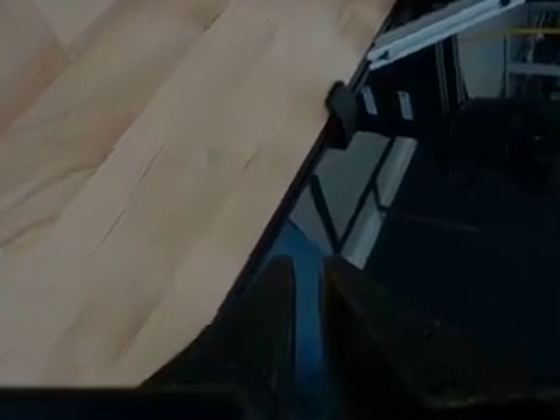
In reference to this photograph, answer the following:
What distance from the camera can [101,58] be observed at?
248 millimetres

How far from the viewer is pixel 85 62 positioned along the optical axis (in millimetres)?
242

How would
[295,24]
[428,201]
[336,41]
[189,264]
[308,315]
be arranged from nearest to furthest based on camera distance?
1. [189,264]
2. [295,24]
3. [336,41]
4. [308,315]
5. [428,201]

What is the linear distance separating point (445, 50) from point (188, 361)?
0.612m

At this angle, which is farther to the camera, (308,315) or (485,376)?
(308,315)

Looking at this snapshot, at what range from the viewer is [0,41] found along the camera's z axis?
0.675ft

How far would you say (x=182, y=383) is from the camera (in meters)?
0.058

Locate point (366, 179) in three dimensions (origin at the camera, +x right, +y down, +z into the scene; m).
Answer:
(0.443, -0.160, 2.861)

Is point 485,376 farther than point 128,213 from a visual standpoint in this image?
No

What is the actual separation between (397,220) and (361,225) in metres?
0.302

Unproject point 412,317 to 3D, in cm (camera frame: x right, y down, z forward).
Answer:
(1.8, 1.5, 7.8)

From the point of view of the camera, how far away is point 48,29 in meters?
0.222

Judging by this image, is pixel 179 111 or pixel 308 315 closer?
pixel 179 111

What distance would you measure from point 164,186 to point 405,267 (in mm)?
2694

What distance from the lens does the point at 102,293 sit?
11.09 inches

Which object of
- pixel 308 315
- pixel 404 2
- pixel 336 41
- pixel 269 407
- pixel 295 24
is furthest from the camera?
pixel 308 315

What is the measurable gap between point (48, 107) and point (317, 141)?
25.1cm

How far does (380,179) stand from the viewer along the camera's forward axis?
3.047m

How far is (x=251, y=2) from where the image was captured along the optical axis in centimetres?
33.5

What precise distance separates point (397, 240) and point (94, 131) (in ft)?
9.302

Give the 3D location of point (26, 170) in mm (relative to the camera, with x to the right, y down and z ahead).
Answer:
(-108, -17, 228)

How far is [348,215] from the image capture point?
8.960 ft

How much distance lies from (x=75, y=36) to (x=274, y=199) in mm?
205
